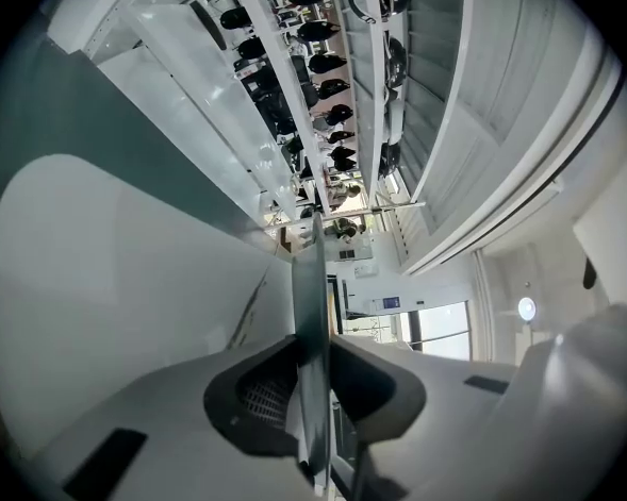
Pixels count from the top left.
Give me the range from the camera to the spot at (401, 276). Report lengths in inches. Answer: 153.0in or so.
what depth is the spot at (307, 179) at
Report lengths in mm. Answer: Roughly 1854mm.
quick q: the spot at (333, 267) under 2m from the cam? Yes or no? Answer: No
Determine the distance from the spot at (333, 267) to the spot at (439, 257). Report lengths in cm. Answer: approx 247.4cm
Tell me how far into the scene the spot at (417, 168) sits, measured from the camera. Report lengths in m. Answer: 1.157m or so.
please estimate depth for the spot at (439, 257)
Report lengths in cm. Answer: 265.2cm from the camera.
